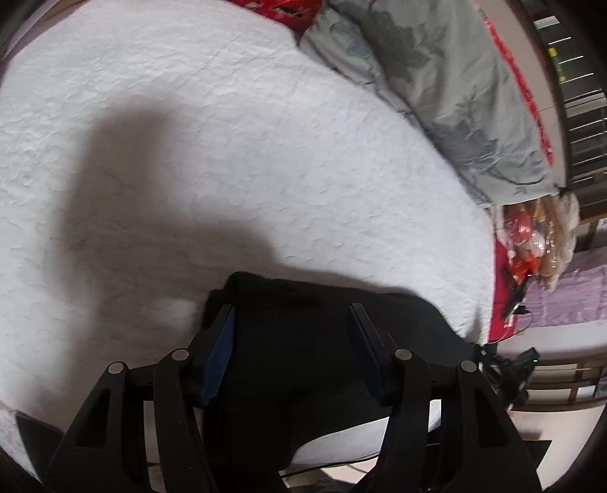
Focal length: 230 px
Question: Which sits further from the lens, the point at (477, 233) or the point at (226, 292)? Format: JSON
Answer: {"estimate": "point at (477, 233)"}

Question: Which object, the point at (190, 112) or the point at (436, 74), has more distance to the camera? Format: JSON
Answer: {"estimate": "point at (436, 74)"}

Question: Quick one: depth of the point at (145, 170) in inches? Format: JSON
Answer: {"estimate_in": 5}

